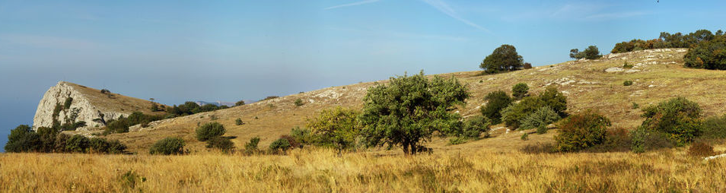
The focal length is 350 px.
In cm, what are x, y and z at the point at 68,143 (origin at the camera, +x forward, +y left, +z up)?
(3191, 2738, -436)

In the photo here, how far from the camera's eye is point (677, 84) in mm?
43983

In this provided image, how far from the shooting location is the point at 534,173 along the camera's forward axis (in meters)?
7.62

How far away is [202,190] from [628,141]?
2652cm

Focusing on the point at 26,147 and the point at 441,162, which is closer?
the point at 441,162

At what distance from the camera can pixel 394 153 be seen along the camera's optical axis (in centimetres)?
2550

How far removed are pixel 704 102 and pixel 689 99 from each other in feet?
4.19

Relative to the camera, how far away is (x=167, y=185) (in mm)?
6219

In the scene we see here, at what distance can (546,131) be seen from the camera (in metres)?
33.1

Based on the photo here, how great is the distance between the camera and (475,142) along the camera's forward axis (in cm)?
3394

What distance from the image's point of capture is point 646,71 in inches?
2282

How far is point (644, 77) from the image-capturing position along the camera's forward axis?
50.9m

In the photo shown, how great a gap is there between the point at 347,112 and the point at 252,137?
24.6 m

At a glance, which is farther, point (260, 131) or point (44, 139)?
point (260, 131)

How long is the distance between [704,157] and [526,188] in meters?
10.3

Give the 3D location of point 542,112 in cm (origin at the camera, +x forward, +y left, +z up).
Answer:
(3658, -1880, -171)

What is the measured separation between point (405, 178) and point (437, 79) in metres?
13.0

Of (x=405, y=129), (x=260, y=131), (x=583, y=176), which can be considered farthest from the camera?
(x=260, y=131)

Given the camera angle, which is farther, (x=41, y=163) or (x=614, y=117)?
(x=614, y=117)

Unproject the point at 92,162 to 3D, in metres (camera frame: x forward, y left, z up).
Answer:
(9.94, 7.84, -1.91)

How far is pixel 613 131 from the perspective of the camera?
84.3ft

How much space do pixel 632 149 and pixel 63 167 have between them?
27049 millimetres

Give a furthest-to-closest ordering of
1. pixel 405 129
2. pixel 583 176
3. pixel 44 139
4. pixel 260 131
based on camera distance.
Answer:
pixel 260 131
pixel 44 139
pixel 405 129
pixel 583 176
